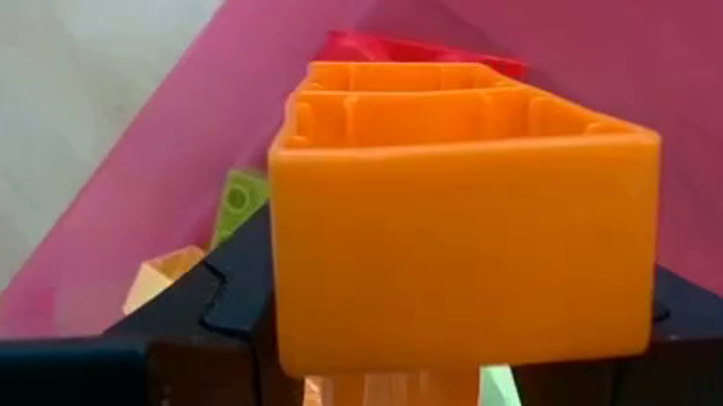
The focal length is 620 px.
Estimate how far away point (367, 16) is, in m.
0.218
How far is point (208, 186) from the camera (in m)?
0.236
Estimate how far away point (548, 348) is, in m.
0.057
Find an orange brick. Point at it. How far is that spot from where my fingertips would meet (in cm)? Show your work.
Where the fingertips would meet: at (412, 217), depth ≈ 10.9 cm
Orange brick: at (463, 223), depth ≈ 5.6 cm
Forward = object depth − fingertip depth = 5.6 − 10.9 = -5.3 cm
Right of the fingertips ≈ -0.1 cm
Down from the fingertips ≈ -0.8 cm
Straight-line distance = √(forward² + right² + down²) = √((-5.3)² + (-0.1)² + (-0.8)²) = 5.4 cm
